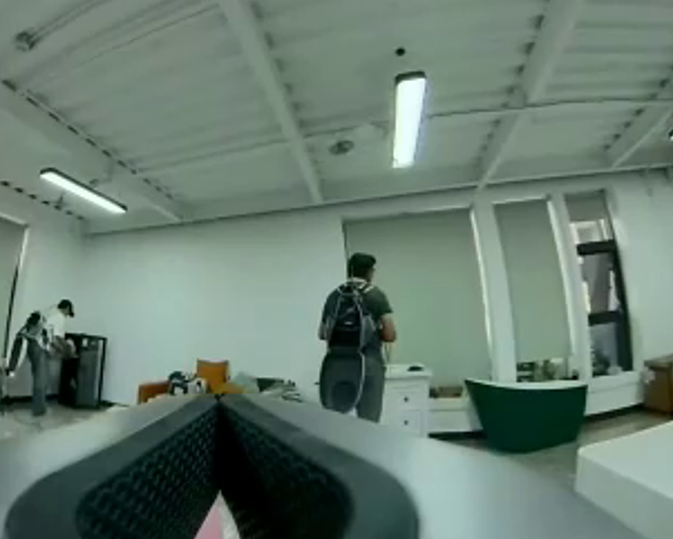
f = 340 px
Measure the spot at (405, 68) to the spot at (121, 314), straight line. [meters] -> approx 4.48 m
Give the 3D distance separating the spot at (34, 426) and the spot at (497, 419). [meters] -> Somewhere around 4.53 m.
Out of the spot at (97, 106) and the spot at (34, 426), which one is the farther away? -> The spot at (34, 426) is the farther one.
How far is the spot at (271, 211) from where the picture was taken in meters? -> Approximately 4.28 m.
